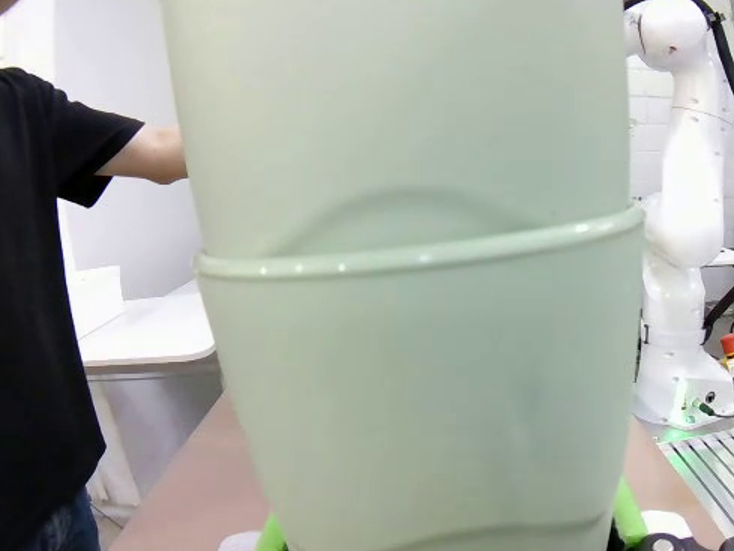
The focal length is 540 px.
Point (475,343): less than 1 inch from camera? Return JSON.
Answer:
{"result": false}
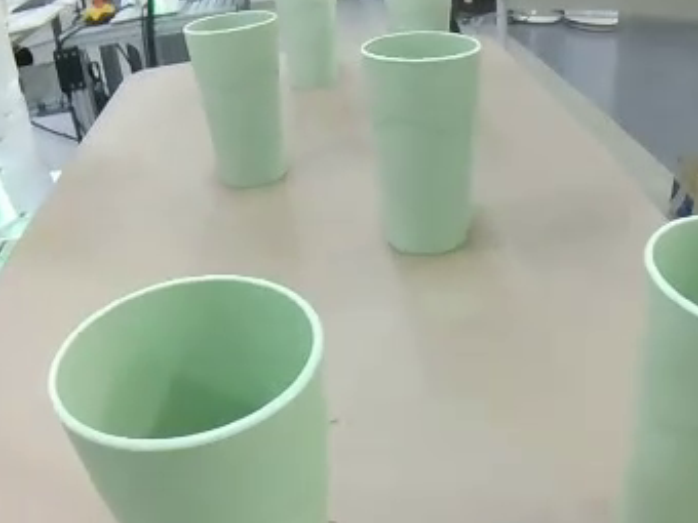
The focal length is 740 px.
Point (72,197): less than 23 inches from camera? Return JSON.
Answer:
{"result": false}
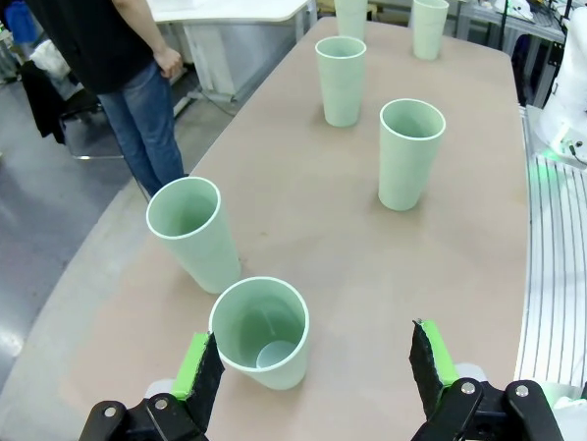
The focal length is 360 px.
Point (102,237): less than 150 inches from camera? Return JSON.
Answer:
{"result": true}
